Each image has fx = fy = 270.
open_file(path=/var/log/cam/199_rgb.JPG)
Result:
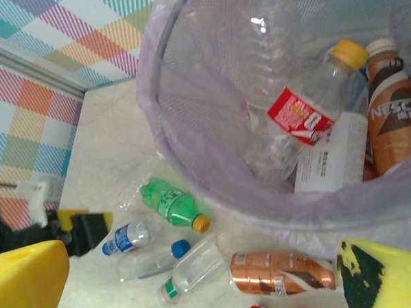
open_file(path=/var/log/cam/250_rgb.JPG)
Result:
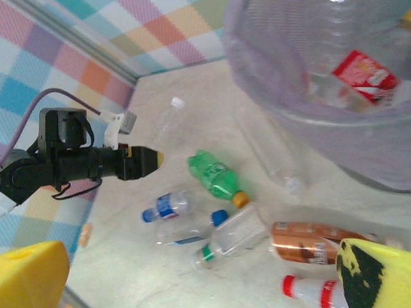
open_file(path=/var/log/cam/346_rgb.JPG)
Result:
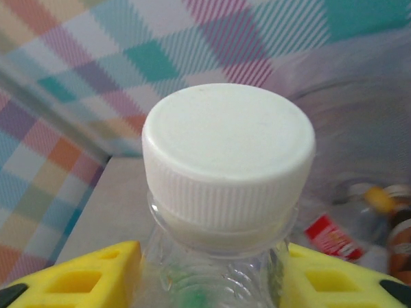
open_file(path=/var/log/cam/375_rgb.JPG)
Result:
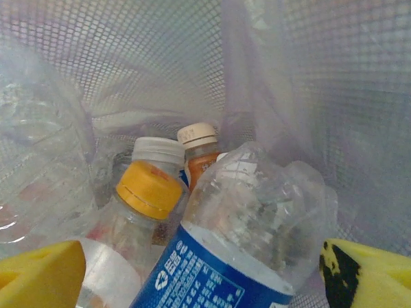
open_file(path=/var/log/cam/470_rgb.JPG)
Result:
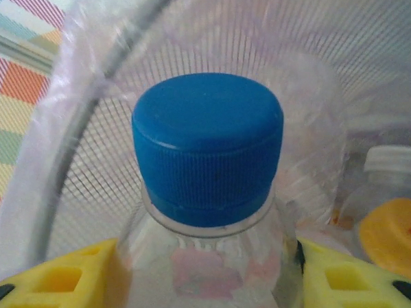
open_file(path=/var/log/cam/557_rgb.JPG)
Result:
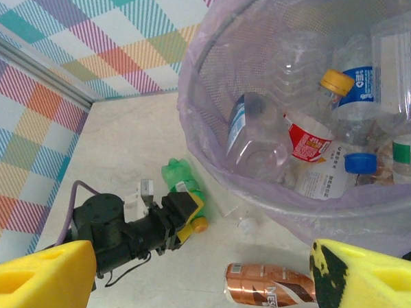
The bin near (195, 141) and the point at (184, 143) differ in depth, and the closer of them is the bin near (195, 141).
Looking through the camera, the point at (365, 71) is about 0.296 m away.
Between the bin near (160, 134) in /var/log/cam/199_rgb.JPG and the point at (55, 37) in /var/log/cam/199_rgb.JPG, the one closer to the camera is the bin near (160, 134) in /var/log/cam/199_rgb.JPG.
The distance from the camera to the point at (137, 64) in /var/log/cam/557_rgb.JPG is 0.686 m.
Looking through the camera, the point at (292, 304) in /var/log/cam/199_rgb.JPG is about 0.391 m away.
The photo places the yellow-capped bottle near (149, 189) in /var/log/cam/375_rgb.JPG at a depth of 0.126 m.
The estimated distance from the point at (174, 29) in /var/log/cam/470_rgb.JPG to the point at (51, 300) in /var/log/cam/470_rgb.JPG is 0.108 m.
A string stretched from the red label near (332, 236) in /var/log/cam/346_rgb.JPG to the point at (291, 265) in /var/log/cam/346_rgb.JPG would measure 0.261 m.
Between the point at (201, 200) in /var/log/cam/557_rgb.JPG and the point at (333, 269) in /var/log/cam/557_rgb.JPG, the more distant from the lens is the point at (201, 200) in /var/log/cam/557_rgb.JPG.
